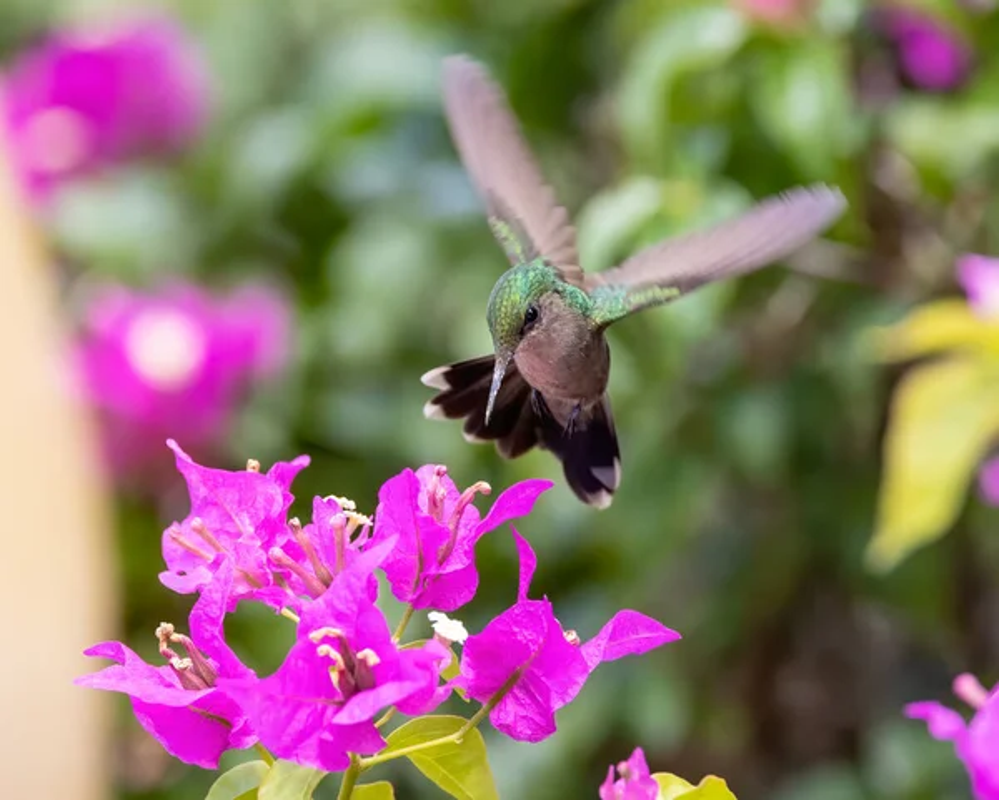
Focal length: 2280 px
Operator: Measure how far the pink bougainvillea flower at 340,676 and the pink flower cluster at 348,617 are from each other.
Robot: About 0.4 in apart.
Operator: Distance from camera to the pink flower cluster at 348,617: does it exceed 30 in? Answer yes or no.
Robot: no
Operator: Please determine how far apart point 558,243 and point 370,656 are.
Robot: About 6.7 in, straight-line.
